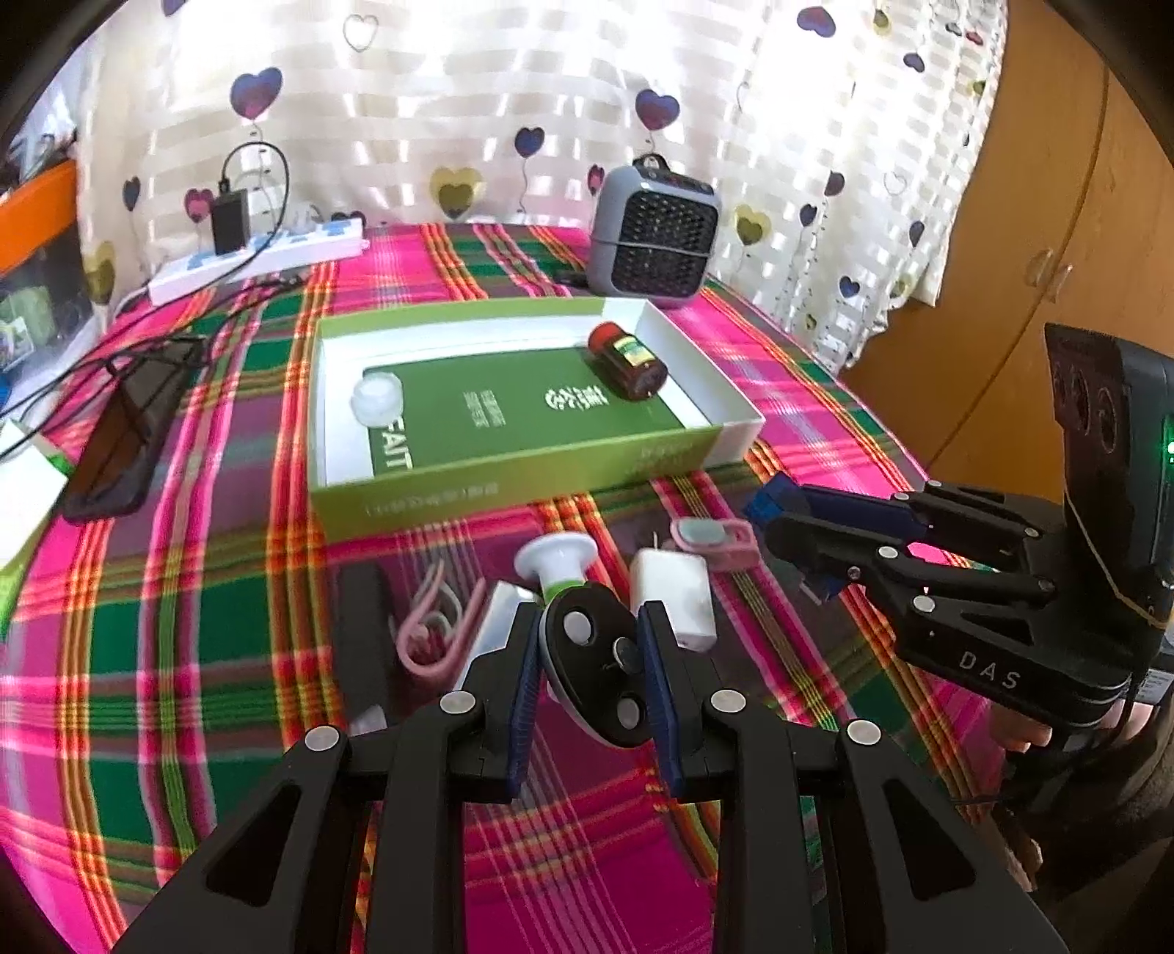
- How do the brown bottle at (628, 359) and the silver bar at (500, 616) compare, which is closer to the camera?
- the silver bar
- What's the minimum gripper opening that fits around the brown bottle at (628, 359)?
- roughly 34mm
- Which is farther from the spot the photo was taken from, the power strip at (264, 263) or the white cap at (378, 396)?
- the power strip
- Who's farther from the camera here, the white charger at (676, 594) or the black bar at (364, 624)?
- the white charger
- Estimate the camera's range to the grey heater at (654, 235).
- roughly 338mm
